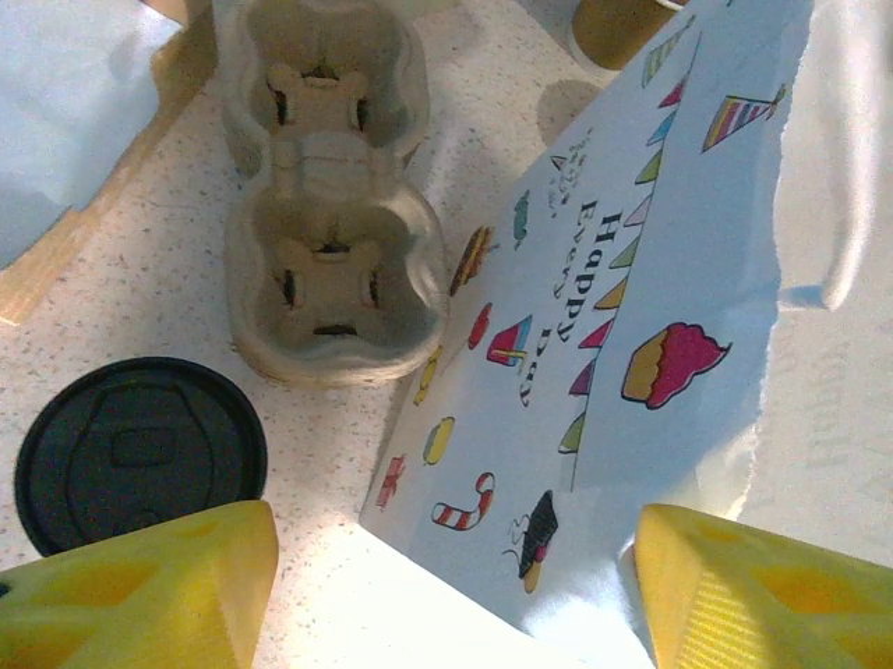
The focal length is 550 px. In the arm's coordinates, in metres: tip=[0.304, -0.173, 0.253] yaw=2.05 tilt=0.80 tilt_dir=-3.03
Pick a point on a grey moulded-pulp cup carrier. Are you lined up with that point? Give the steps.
Grey moulded-pulp cup carrier: at (339, 296)
Going straight down, the gripper lands at: (312, 492)
Error right in the picture ~ 0.003 m
Error up in the picture ~ 0.106 m
Picture right, in the arm's axes = (cos(yaw), sin(yaw)) = (cos(2.05), sin(2.05)) = (-0.461, 0.887)
Picture up, in the arm's axes = (-sin(yaw), cos(yaw)) = (-0.887, -0.461)
Move = error right * picture right + error up * picture up = 0.003 * (-0.461, 0.887) + 0.106 * (-0.887, -0.461) = (-0.095, -0.046) m
New position = tip + move = (0.304, -0.173) + (-0.095, -0.046) = (0.209, -0.219) m
Distance to move = sqrt((-0.095)**2 + (-0.046)**2) = 0.106 m
Lined up (within 0.02 m)? 0.106 >= 0.02, so no
